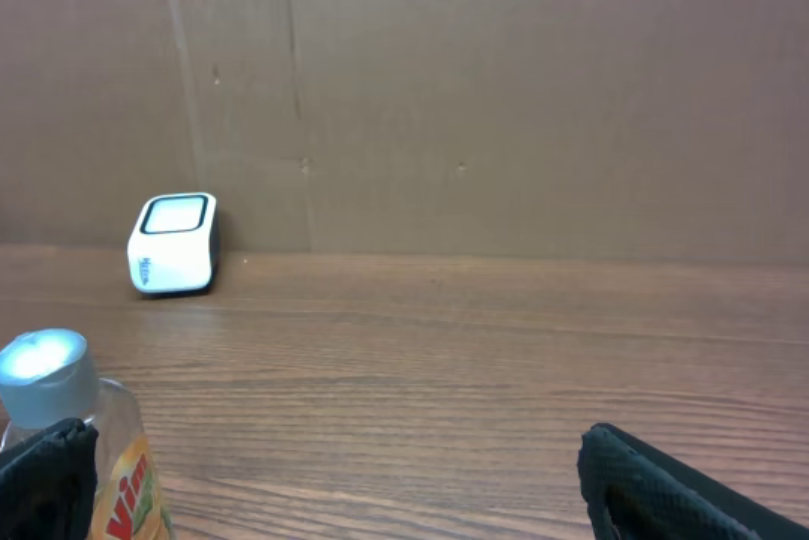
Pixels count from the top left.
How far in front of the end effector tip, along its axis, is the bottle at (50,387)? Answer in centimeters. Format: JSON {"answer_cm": 6.4}
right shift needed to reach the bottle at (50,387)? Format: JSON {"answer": false}
